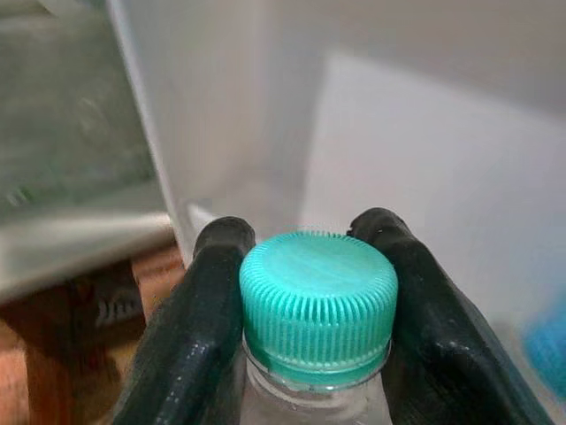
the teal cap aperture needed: 28 millimeters
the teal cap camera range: 62 millimeters
